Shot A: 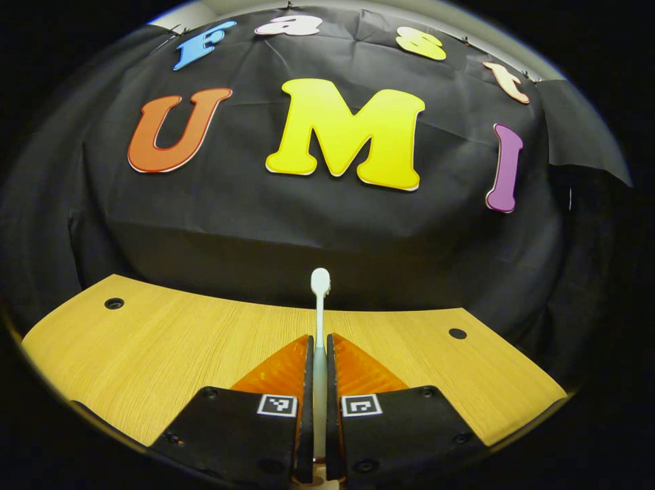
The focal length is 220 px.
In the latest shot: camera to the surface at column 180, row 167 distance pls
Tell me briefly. 34.0 cm, roughly.
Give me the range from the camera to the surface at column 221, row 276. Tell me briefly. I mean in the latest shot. 40.8 cm, roughly.
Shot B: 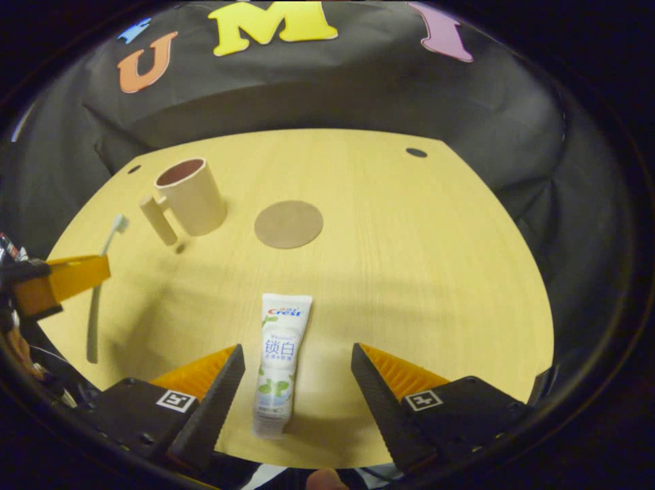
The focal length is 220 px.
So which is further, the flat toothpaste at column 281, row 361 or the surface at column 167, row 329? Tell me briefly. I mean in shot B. The surface at column 167, row 329, I'd say.
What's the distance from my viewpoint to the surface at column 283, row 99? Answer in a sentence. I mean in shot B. It's about 45.8 cm away.
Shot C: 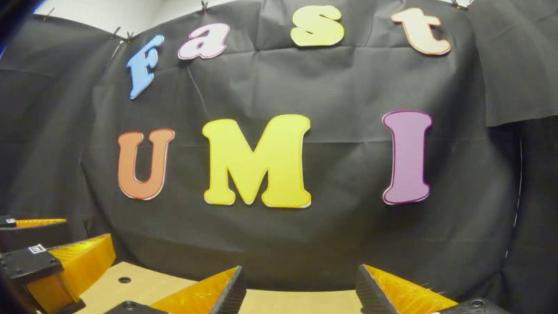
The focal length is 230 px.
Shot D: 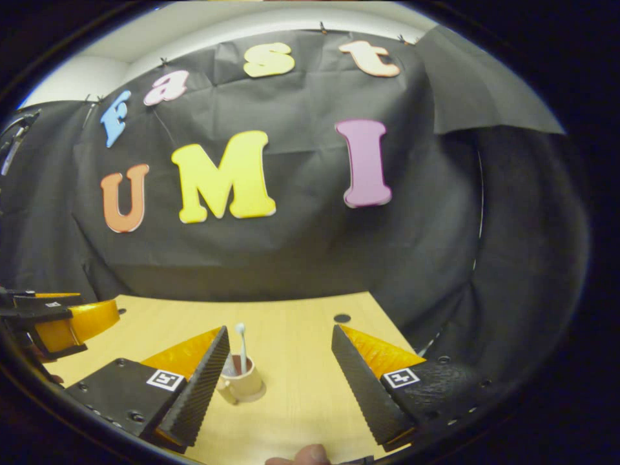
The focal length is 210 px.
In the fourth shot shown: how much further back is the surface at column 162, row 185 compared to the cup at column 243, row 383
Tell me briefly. by 30.8 cm
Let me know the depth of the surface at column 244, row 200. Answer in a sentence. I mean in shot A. It's about 37.8 cm away.
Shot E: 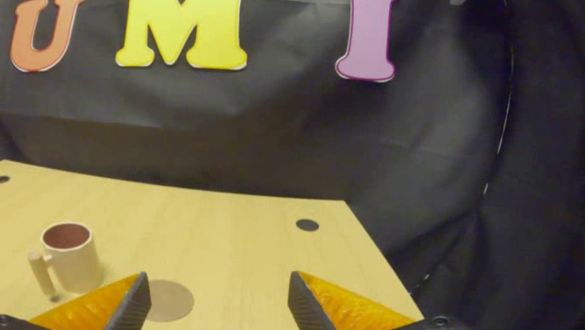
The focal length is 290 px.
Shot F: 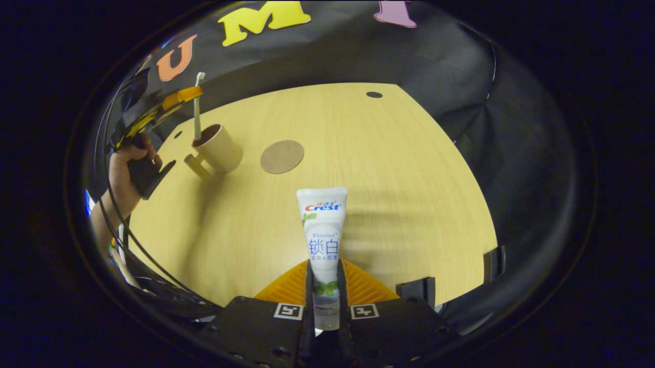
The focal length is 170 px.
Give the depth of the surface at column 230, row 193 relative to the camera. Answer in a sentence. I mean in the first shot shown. The depth is 37.0 cm.
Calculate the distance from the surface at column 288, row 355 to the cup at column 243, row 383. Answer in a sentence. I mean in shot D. They're about 18.2 cm apart.
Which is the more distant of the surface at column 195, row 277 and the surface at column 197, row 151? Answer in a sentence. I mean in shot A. The surface at column 195, row 277 is further.
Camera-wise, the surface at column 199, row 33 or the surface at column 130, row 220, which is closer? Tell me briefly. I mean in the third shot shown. Closer: the surface at column 130, row 220
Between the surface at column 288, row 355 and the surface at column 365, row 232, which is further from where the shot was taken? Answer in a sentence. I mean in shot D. That's the surface at column 365, row 232.
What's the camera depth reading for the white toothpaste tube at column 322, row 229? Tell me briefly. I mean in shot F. Estimated at 13.6 cm.
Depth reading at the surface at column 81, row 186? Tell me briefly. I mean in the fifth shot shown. Around 57.3 cm.
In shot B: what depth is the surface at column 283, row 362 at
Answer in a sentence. That's 14.9 cm.
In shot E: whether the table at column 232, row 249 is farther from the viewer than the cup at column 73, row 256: yes
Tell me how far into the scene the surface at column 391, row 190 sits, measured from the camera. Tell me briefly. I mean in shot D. 60.9 cm or so.
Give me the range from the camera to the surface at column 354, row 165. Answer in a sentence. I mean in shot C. The camera is 59.7 cm from the surface at column 354, row 165.
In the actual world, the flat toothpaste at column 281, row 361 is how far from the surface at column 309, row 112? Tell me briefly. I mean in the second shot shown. About 63.2 cm.
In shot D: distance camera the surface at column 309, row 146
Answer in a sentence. That's 58.0 cm.
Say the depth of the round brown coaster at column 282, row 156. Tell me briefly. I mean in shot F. 31.6 cm from the camera.
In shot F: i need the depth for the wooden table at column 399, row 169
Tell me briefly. Roughly 27.4 cm.
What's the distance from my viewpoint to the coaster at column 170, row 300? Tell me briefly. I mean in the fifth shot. 33.3 cm or so.
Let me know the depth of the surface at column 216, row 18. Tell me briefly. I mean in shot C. Roughly 82.0 cm from the viewpoint.
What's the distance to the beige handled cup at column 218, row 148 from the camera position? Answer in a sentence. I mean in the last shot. Its depth is about 25.3 cm.
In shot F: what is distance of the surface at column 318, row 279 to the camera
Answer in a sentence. The surface at column 318, row 279 sits about 12.0 cm away.
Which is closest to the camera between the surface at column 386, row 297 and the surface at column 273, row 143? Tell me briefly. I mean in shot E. The surface at column 386, row 297, I think.
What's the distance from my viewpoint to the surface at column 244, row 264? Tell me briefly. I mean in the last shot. Roughly 20.8 cm from the viewpoint.
